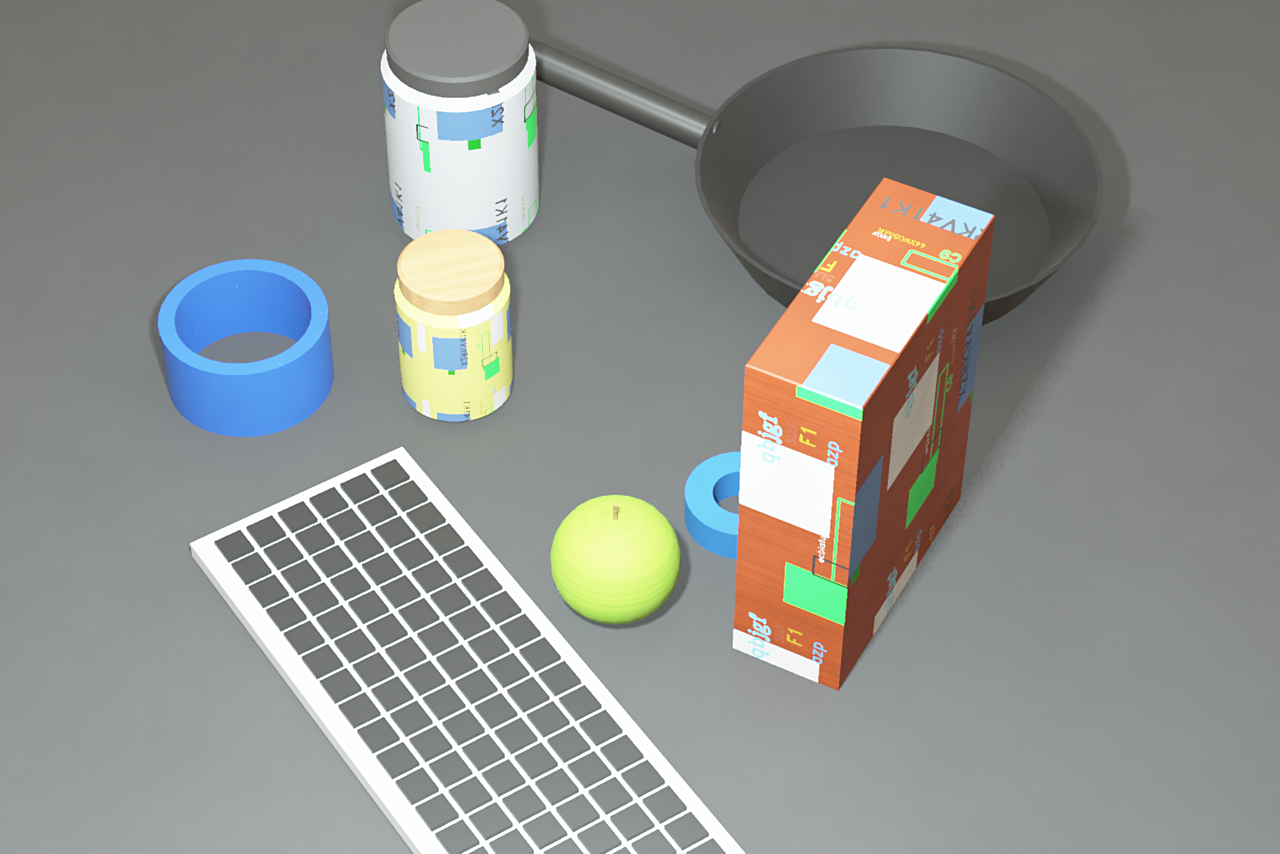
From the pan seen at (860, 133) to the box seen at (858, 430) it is 1.6 ft.
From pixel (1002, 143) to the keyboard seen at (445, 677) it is 1.8 ft.
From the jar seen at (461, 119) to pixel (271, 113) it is 0.7 ft.
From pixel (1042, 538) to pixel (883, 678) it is 0.4 ft.
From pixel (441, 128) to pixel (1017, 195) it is 1.2 ft.
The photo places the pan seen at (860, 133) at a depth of 5.8 ft.
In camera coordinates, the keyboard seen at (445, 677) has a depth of 4.8 ft.
